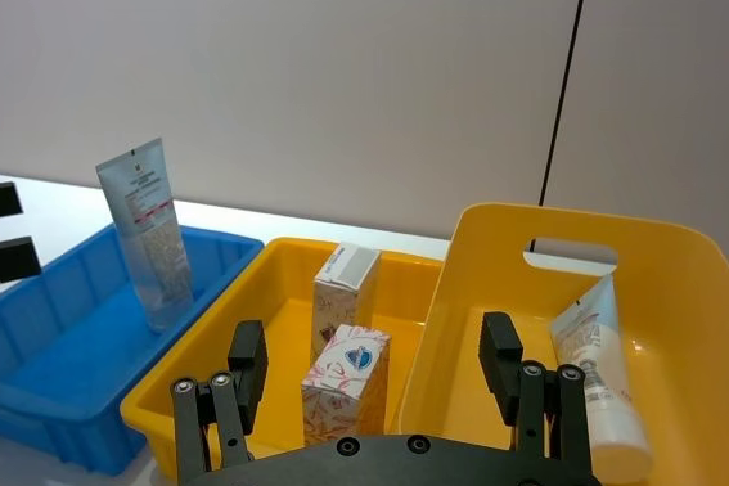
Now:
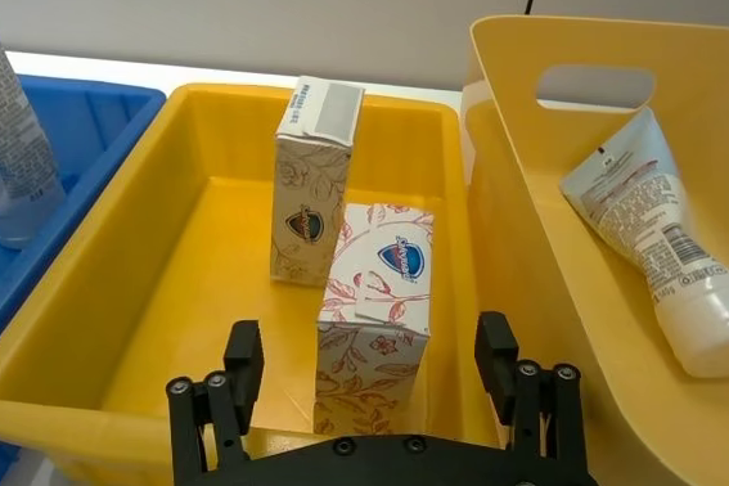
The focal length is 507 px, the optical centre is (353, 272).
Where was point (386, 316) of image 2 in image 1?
[336, 386]
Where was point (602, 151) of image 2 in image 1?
[578, 303]
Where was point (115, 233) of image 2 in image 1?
[216, 328]
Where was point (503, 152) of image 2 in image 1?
[449, 301]
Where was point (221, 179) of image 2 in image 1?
[295, 300]
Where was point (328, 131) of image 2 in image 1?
[345, 280]
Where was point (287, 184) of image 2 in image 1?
[320, 309]
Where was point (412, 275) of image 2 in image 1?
[360, 367]
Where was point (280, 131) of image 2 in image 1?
[317, 277]
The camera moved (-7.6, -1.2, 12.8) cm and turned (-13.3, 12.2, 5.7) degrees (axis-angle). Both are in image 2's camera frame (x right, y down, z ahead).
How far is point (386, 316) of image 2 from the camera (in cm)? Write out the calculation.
In image 1: (336, 386)
Lens distortion: small
With the camera's turn undone = (336, 386) rotated by (13.3, -12.2, -5.7) degrees = (233, 274)
Disparity in x = 233 - 386 = -153 px
Pixels from centre = 233 - 353 = -120 px
Depth = (focal length · move right - pixels from centre · move ahead) / disparity = (507 · (-7.6) - (-120) · 12.8) / (-153) = (-3853.2 - (-1536)) / (-153) = -2317.2 / (-153) = 15.1 cm
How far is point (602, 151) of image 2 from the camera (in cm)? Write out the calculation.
In image 1: (578, 303)
Lens distortion: small
With the camera's turn undone = (578, 303) rotated by (13.3, -12.2, -5.7) degrees = (457, 170)
Disparity in x = 457 - 602 = -145 px
Pixels from centre = 457 - 353 = 104 px
Depth = (focal length · move right - pixels from centre · move ahead) / disparity = (507 · (-7.6) - 104 · 12.8) / (-145) = (-3853.2 - 1331.2) / (-145) = -5184.4 / (-145) = 35.8 cm
